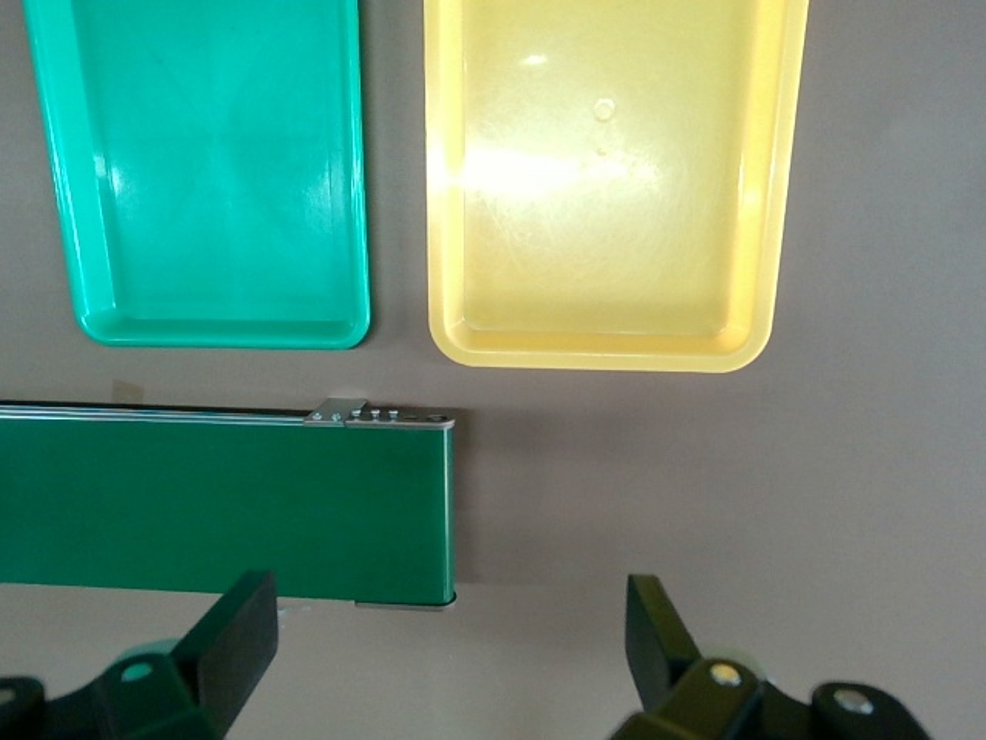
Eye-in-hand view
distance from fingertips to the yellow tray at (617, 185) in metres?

Something like 0.376 m.

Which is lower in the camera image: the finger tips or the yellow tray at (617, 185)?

The finger tips are lower in the camera image.

